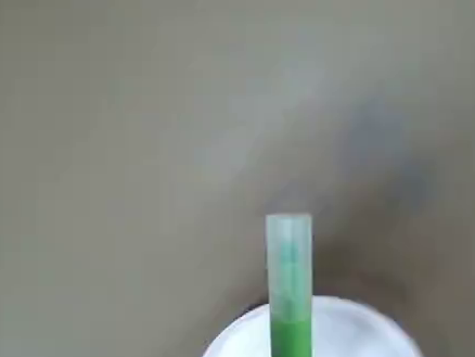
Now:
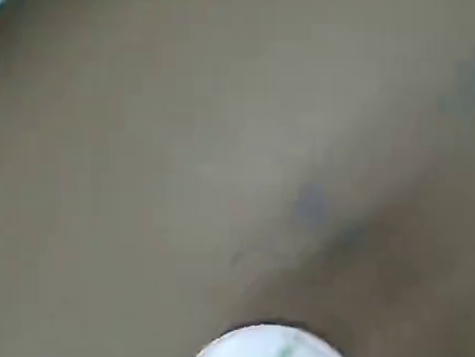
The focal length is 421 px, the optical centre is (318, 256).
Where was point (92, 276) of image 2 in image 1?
[76, 239]
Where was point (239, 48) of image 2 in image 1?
out of view
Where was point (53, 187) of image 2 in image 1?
[13, 116]
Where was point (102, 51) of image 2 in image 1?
out of view
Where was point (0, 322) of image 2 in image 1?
out of view
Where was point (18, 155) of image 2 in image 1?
out of view
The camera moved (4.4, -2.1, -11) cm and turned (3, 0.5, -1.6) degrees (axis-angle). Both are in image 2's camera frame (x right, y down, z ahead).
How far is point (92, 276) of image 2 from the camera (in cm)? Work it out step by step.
Same point in image 1: (76, 239)
Lens distortion: small
Without the rotation = (76, 239) rotated by (-3, -0.5, 1.6) degrees = (72, 254)
Parallax in y = 254 - 276 = -22 px
Pixels from centre = 254 - 256 = -2 px
Depth = (focal length · move down - pixels from centre · move ahead) / parallax = (421 · (-2.1) - (-2) · (-11)) / (-22) = (-884.1 - 22) / (-22) = -906.1 / (-22) = 41.2 cm
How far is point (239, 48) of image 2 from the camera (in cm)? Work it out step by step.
Same point in image 1: out of view, so can't triangulate
Depth ≈ 38.2 cm
